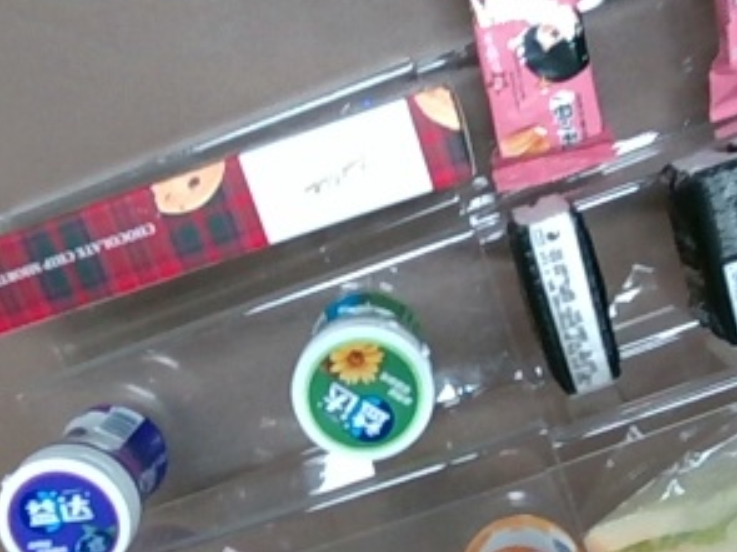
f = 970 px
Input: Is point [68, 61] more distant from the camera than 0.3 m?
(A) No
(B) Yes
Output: B
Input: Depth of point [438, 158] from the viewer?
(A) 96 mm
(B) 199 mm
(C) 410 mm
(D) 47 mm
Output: C
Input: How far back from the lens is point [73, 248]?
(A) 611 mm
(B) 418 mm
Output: B
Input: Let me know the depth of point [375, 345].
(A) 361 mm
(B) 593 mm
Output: A
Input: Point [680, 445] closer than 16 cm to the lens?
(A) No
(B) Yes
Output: A
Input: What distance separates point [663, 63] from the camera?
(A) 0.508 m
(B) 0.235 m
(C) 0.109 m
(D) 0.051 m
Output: A
